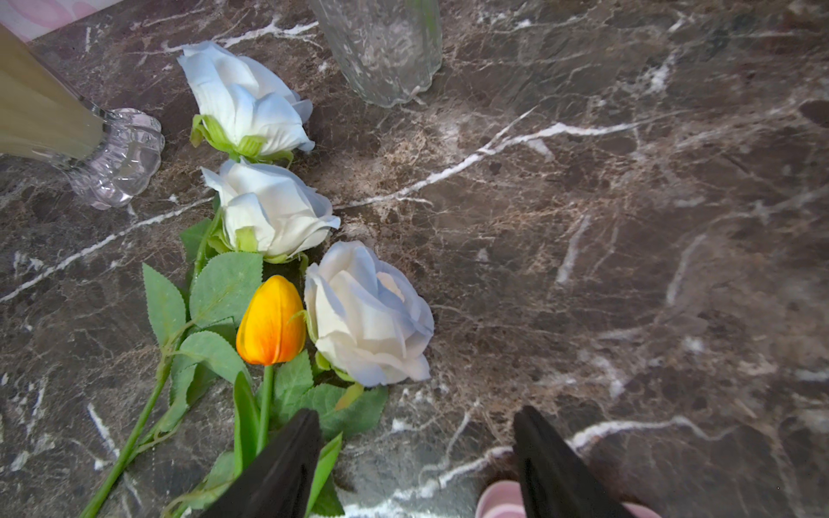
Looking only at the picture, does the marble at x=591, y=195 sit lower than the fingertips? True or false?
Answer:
False.
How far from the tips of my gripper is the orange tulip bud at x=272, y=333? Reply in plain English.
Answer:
Estimated at 9.3 cm.
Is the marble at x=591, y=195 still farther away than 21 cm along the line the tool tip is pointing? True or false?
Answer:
false
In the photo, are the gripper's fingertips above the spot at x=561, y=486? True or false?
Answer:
True.
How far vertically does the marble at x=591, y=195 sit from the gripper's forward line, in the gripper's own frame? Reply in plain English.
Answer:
You need 4.2 cm up.
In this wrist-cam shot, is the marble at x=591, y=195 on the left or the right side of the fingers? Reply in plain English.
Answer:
Right, judging by the image.
